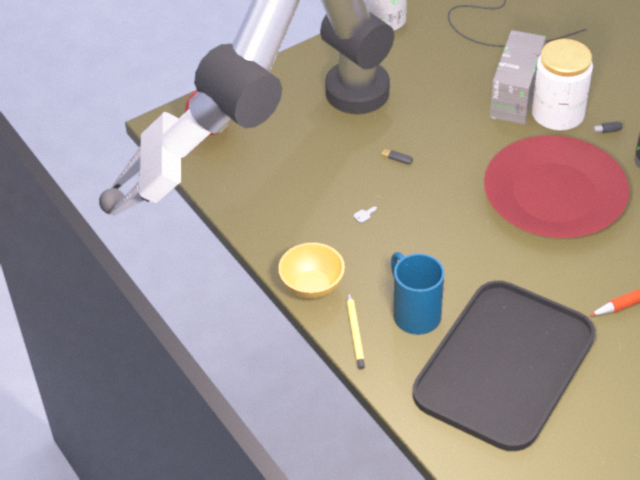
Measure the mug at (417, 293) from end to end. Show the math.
Real size ≈ 11.5 cm
Edge pixels: (417, 254), (417, 334)
Size in pixels = 334 - 254 = 80 px
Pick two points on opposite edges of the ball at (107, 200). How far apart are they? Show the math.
Real size ≈ 3.7 cm
Edge pixels: (101, 208), (117, 189)
Size in pixels = √((117 - 101)² + (208 - 189)²) = 25 px
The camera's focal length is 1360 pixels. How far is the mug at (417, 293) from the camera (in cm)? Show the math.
Depth = focal length × real size / size in pixels = 1360 × 11.5 / 80 = 195.5 cm
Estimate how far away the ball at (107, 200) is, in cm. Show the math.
Depth = focal length × real size / size in pixels = 1360 × 3.7 / 25 = 201.3 cm
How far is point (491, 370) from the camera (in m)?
1.89
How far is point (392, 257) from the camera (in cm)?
195.0
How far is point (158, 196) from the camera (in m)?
1.92
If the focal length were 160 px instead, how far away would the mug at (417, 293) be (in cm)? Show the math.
Depth = focal length × real size / size in pixels = 160 × 11.5 / 80 = 23.0 cm
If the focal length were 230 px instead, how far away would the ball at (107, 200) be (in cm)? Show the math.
Depth = focal length × real size / size in pixels = 230 × 3.7 / 25 = 34.0 cm
